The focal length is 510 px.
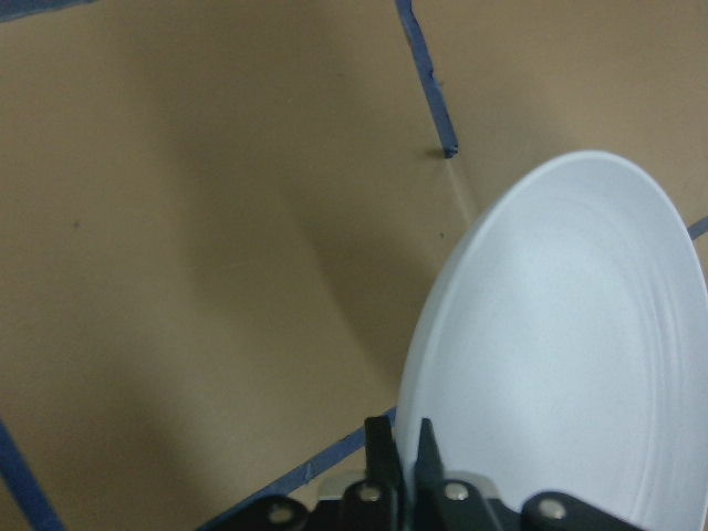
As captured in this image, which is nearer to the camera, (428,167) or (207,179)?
(207,179)

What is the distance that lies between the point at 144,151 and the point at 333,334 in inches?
4.68

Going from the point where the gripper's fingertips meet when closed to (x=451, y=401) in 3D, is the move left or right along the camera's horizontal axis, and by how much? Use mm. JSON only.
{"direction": "right", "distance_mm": 19}

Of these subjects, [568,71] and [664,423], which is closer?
[664,423]

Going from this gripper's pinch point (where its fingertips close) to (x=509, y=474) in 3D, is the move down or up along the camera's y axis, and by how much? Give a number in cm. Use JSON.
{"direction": "down", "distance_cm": 2.1}

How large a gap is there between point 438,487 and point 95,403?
0.16 metres

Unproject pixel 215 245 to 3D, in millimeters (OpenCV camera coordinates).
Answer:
(-64, -9, 228)

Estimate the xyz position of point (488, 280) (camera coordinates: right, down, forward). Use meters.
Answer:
(0.044, 0.005, 0.176)

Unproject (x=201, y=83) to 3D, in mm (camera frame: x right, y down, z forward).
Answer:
(-68, -79, 222)

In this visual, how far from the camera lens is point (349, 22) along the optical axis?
24.4cm

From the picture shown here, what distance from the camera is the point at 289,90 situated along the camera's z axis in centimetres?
23.6

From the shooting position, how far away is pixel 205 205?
226mm

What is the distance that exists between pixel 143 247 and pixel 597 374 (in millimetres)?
200

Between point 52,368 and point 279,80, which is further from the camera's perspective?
point 279,80

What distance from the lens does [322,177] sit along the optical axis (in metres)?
0.24

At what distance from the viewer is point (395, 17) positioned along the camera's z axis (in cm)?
25.3

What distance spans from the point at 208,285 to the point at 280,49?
0.368ft

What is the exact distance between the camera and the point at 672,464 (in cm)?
22.7

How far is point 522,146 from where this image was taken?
285mm

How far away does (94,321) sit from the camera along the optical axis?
8.38 inches

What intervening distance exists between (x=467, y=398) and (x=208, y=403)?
0.12 meters

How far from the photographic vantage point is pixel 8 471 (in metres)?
0.20

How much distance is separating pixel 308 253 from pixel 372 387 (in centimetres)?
7.6

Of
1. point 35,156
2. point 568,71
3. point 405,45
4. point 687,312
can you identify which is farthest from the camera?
point 568,71

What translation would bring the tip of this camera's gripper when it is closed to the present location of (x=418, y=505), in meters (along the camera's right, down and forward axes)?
(0.002, -0.003, -0.042)

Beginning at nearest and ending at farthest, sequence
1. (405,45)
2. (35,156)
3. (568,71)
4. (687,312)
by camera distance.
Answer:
(35,156), (687,312), (405,45), (568,71)

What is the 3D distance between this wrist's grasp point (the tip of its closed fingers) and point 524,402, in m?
0.06
